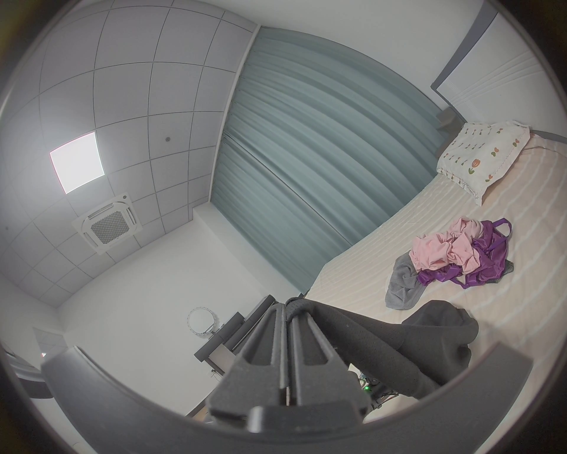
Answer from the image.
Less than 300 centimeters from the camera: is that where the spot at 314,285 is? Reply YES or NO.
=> YES
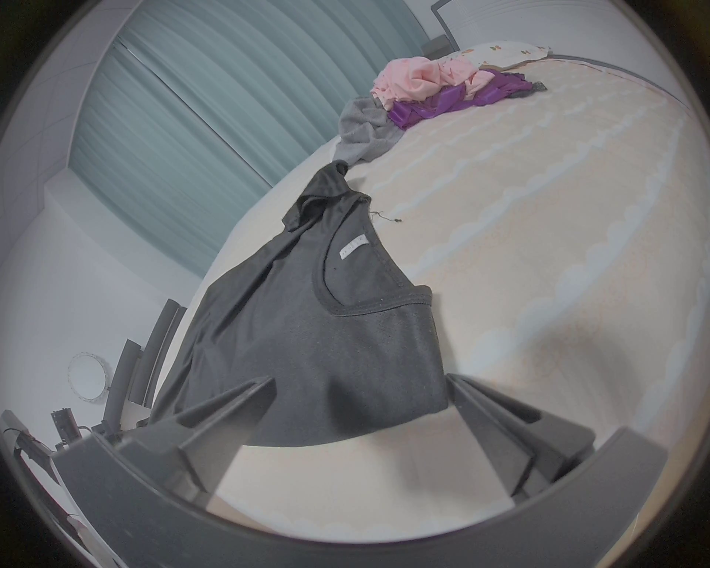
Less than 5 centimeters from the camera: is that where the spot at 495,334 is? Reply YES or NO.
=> NO
